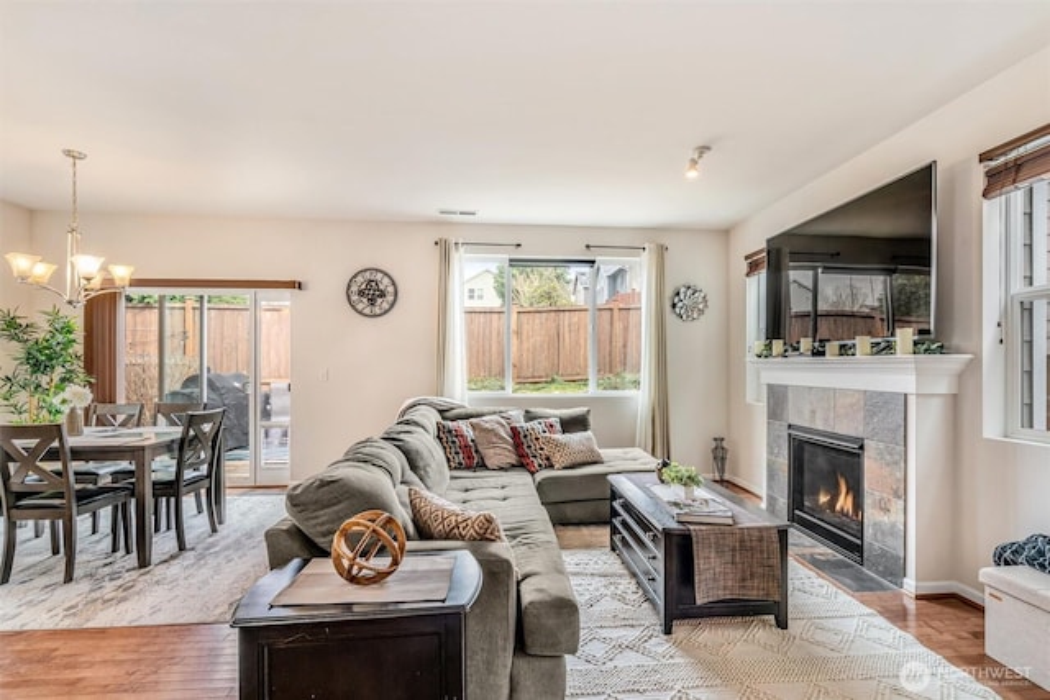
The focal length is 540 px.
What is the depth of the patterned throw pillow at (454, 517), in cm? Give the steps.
Edge pixels: (409, 505), (504, 539)
True span ≈ 37.1 cm
Apparent span = √((504 - 409)² + (539 - 505)²) = 101 px
Distance = focal length × true span / apparent span = 540 × 37.1 / 101 = 198.4 cm
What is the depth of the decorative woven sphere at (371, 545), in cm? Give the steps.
Edge pixels: (330, 545), (406, 545)
True span ≈ 20.1 cm
Apparent span = 406 - 330 = 76 px
Distance = focal length × true span / apparent span = 540 × 20.1 / 76 = 142.8 cm
